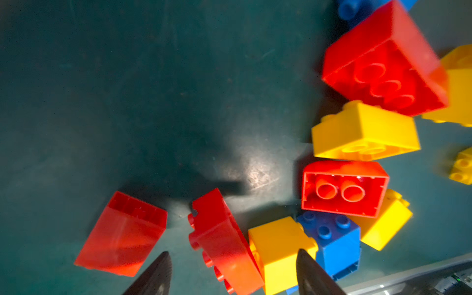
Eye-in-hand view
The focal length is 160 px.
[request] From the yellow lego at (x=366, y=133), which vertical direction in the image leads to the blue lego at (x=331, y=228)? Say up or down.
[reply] Down
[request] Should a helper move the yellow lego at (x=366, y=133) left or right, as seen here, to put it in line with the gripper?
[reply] Left
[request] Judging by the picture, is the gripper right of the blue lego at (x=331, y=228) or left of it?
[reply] Left
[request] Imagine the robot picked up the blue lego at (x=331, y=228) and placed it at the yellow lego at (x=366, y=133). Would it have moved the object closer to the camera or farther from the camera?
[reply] Closer
